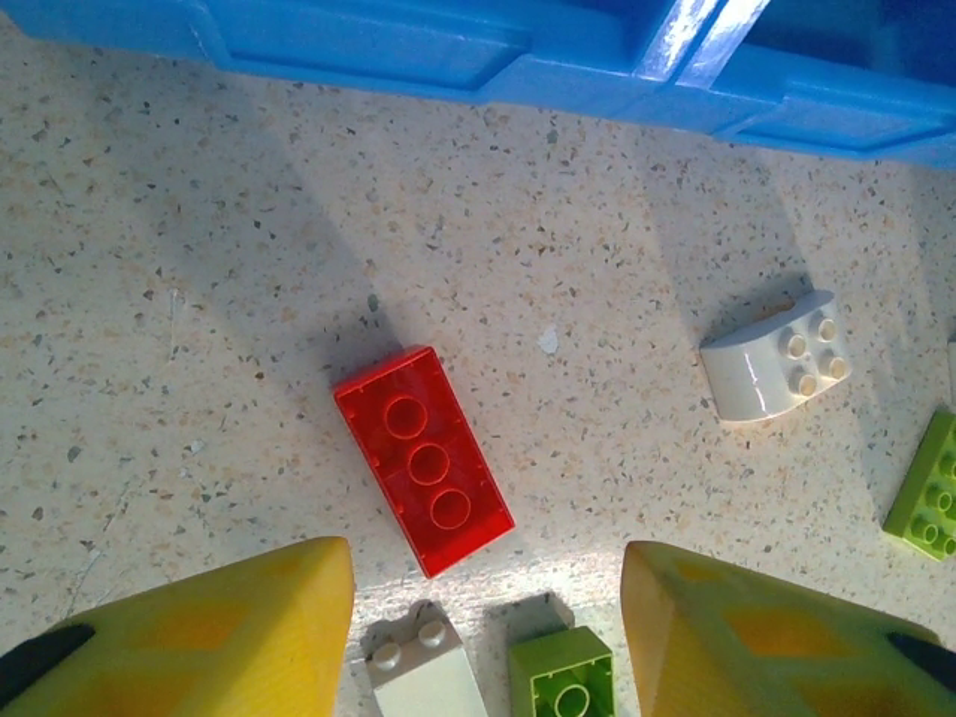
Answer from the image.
<question>Image-space vertical direction needed to move the green brick near x=562, y=680 onto the loose red brick near x=424, y=460: up or down?
A: up B: down</question>
<answer>A: up</answer>
<question>is the small white brick near x=426, y=672 left or right of the rounded white brick near x=774, y=359 in this picture?
A: right B: left</question>
<answer>B: left</answer>
<question>In the image, is the loose red brick near x=424, y=460 down or up with respect to the small white brick near x=426, y=672?
A: down B: up</question>
<answer>B: up</answer>
<question>which way from the green brick near x=562, y=680 are the jaws in the image, right or left?
A: right B: left</question>
<answer>B: left</answer>
